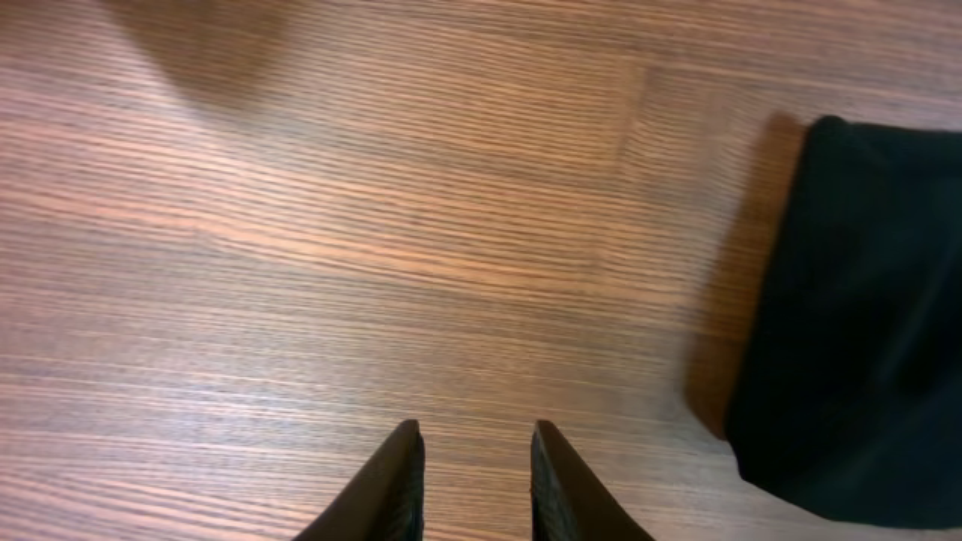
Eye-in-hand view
The dark fabric at (844,426), left of the hand or right of it? -> right
Advance the TCP 160 mm along its approach direction: would it remain short of the dark fabric at (844,426)? -> no
